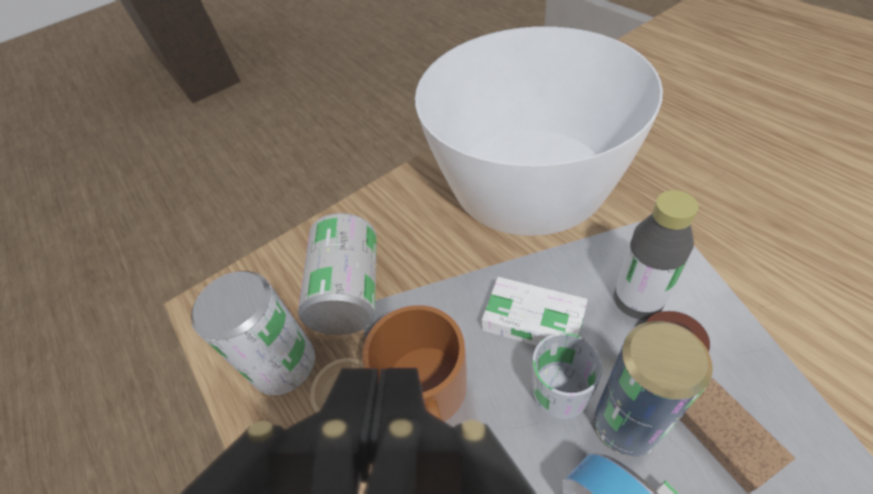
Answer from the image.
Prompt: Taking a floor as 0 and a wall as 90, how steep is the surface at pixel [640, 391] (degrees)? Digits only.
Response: 89

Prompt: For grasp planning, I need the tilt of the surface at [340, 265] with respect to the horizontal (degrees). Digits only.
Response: 17

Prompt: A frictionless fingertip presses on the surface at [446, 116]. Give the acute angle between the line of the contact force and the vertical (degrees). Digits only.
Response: 76

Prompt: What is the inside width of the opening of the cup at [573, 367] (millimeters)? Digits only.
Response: 50

